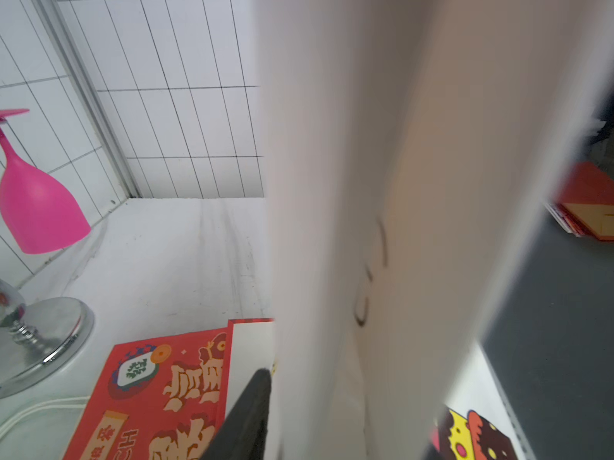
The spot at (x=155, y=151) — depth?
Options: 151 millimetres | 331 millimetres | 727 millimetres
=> 727 millimetres
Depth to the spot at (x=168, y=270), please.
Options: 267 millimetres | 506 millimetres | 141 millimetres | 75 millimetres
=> 506 millimetres
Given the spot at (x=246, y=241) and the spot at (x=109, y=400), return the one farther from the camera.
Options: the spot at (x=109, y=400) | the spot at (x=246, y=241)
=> the spot at (x=246, y=241)
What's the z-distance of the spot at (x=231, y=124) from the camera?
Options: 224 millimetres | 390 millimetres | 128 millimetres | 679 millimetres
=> 679 millimetres
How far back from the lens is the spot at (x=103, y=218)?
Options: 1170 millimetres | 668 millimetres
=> 668 millimetres
